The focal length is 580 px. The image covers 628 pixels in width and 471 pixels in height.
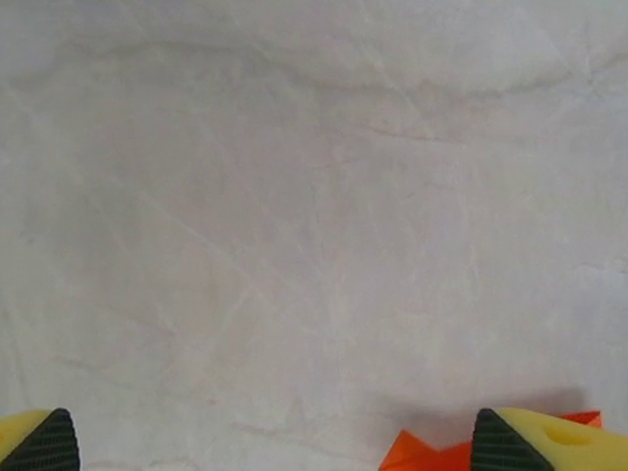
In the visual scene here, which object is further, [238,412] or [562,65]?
[562,65]

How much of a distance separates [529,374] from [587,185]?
0.071 metres

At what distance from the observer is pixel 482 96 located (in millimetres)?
199

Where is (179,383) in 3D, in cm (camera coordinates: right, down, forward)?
(-3.8, 4.2, 16.3)

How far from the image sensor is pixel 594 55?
217 mm

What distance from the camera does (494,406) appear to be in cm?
20.3

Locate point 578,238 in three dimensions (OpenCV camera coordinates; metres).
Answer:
(0.095, 0.001, 0.216)

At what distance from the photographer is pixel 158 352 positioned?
16.0 centimetres

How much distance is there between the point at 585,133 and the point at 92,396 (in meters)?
0.189

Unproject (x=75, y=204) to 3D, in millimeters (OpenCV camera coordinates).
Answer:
(-64, -8, 151)

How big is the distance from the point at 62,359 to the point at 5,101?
0.230 ft

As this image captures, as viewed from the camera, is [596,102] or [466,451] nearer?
[466,451]

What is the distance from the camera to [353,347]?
18.3 cm

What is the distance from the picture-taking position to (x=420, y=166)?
19.1cm

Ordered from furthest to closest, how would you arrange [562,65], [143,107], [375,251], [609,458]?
[562,65]
[375,251]
[143,107]
[609,458]

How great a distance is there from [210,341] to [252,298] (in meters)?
0.017

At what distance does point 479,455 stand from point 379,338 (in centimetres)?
9.2

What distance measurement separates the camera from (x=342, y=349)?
0.182m

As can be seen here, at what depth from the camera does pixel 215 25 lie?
16.5 cm

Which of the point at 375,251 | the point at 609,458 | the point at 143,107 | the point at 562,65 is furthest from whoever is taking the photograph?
the point at 562,65

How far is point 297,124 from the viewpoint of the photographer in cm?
17.5

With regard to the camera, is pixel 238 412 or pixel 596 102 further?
pixel 596 102

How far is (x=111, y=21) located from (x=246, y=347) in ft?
0.328
